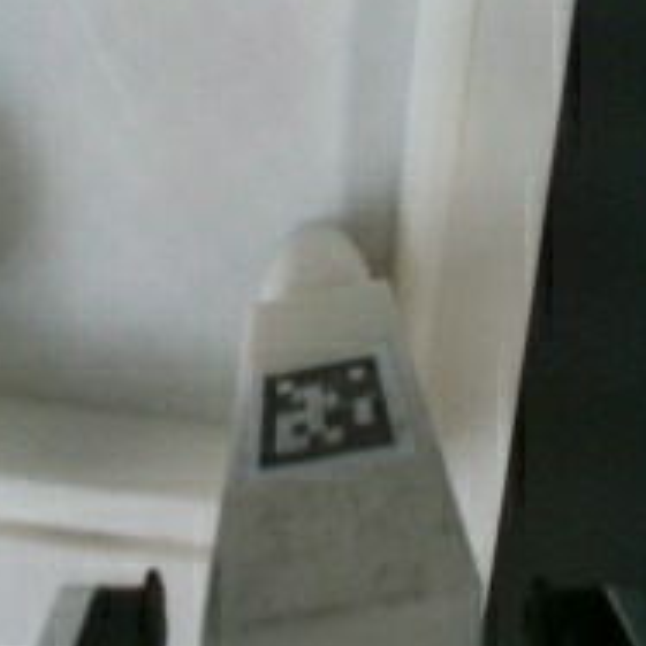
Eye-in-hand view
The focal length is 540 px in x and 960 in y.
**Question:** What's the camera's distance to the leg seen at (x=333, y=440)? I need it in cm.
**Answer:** 8.2 centimetres

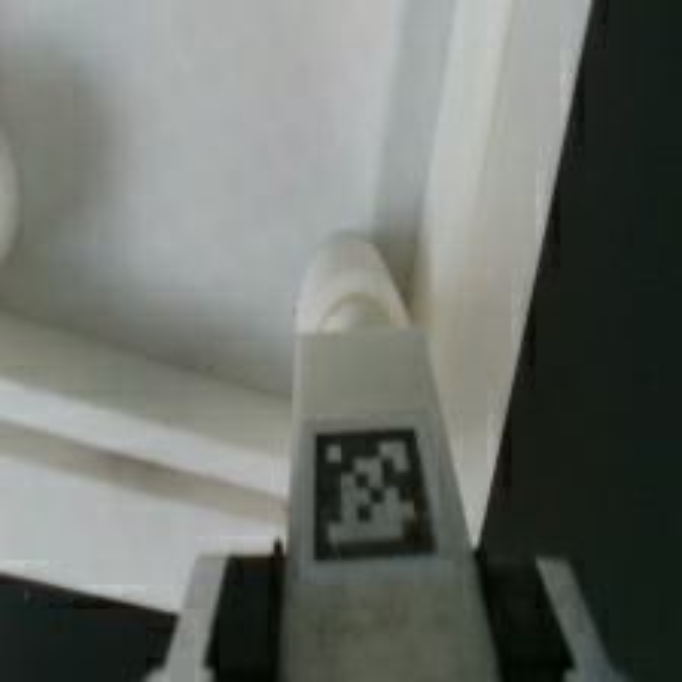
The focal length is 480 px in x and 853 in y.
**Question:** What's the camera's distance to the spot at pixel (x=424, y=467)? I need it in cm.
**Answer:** 8.3 centimetres

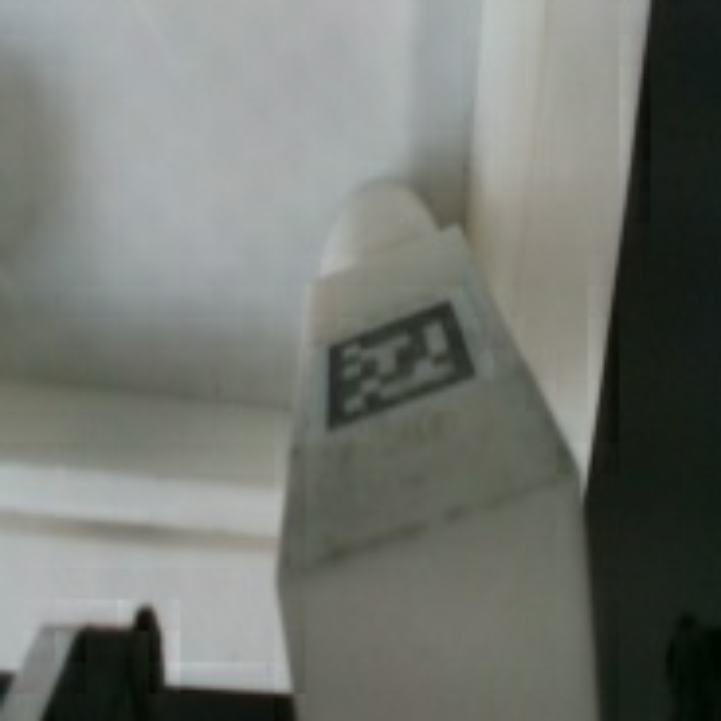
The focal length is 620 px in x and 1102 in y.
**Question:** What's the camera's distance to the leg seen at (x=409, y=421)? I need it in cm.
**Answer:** 7.7 centimetres

